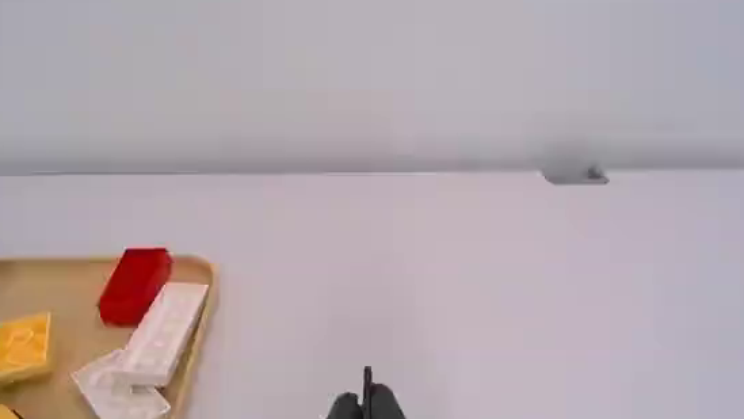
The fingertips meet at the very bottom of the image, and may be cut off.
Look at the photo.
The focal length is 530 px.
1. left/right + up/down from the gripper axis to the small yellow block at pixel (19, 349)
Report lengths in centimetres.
Shift 21.2cm to the left and 13.9cm down.
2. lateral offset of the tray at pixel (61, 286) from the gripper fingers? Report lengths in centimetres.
Looks like 23.1cm to the left.
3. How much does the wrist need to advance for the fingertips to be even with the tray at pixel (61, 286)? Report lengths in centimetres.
Roughly 27.2cm.
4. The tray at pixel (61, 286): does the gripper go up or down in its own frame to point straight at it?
The gripper should go down.
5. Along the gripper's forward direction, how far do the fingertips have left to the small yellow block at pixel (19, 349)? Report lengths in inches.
About 7.4in.
